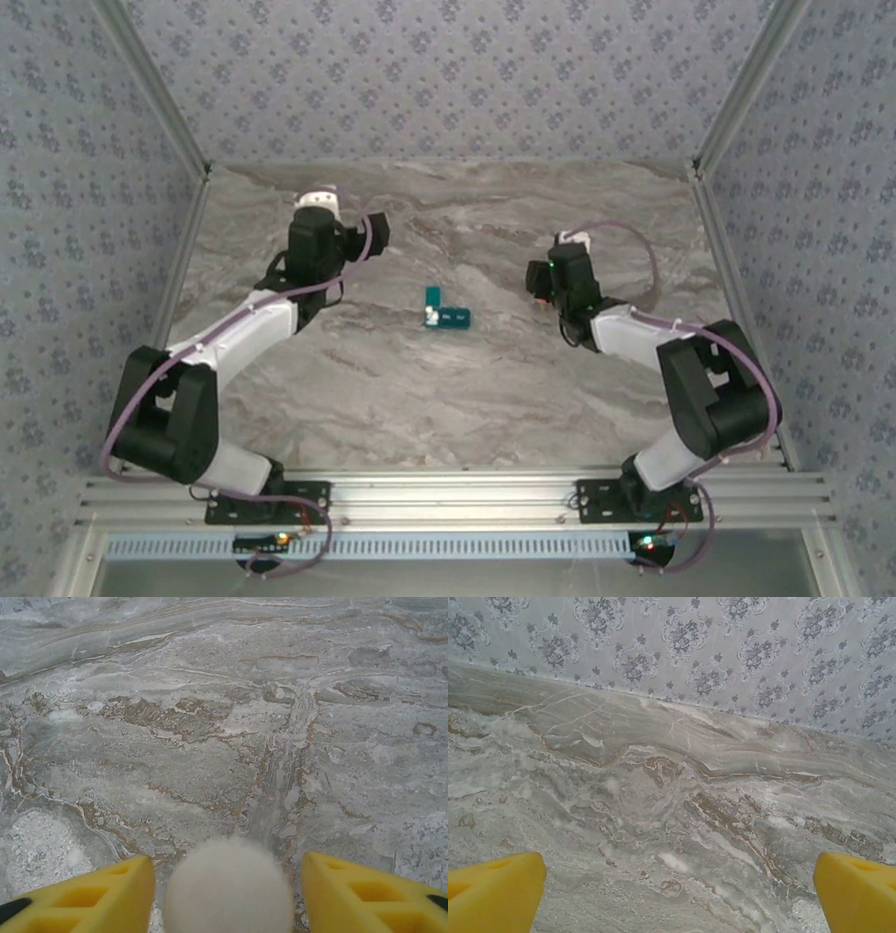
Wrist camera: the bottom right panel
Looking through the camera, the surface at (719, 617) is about 364 mm away.
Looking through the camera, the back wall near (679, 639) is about 385 mm away.
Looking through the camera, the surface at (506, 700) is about 355 mm away.
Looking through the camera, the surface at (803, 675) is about 442 mm away.
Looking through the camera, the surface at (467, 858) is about 236 mm away.
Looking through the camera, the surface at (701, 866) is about 291 mm away.
